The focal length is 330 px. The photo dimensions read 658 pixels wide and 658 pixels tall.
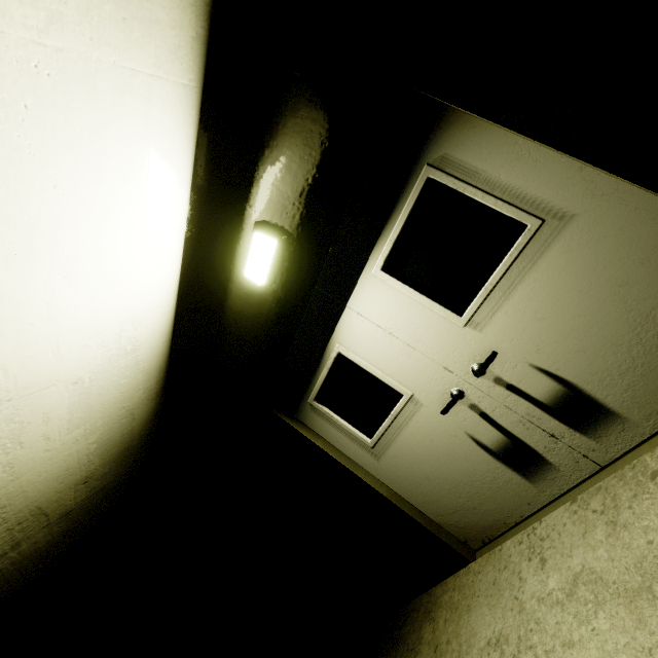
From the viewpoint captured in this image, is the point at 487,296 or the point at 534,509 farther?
the point at 534,509

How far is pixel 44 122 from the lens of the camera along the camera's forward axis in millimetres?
1528

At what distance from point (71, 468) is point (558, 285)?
424cm

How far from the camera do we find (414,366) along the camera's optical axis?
2.68 meters

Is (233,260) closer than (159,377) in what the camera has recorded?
Yes

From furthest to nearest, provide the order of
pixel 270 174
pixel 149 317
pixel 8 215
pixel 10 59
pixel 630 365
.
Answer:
pixel 149 317 > pixel 270 174 > pixel 630 365 > pixel 8 215 > pixel 10 59

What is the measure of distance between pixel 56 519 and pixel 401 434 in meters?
3.54

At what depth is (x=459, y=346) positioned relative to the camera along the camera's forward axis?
245cm

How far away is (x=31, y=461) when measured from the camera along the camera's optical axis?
260 centimetres

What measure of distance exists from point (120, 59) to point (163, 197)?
0.79m

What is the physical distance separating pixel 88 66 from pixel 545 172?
2.39 m

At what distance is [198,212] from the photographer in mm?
2633

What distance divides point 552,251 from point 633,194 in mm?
427

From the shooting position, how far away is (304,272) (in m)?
2.69

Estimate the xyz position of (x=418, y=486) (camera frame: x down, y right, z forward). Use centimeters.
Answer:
(150, 86, 313)

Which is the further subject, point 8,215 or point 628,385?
point 628,385

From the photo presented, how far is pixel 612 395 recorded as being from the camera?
2.10m

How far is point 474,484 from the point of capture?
2834 millimetres

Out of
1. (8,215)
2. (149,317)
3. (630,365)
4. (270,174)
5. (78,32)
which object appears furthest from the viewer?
(149,317)

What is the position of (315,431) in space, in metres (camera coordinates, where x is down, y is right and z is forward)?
(1.09, -0.15, 3.51)

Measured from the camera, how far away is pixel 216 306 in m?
3.33

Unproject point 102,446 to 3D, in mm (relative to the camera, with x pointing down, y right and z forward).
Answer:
(1170, -2253, 3270)

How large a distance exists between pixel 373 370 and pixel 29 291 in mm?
2387
